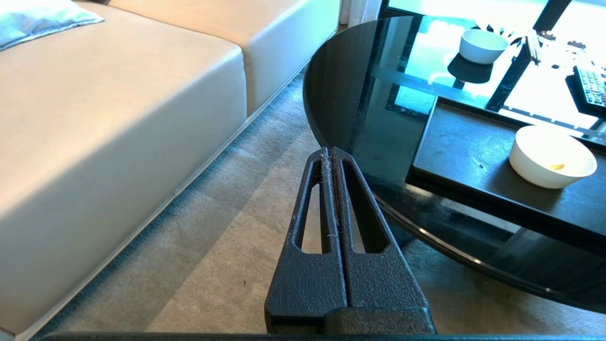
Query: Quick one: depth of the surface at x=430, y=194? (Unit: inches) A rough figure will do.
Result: Its depth is about 20 in.
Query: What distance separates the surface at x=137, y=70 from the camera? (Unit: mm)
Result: Depth: 730 mm.
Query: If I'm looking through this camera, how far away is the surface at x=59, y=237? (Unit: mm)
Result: I'd estimate 564 mm.
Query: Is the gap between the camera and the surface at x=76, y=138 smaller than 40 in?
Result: Yes.
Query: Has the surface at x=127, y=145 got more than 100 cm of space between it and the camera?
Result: No.
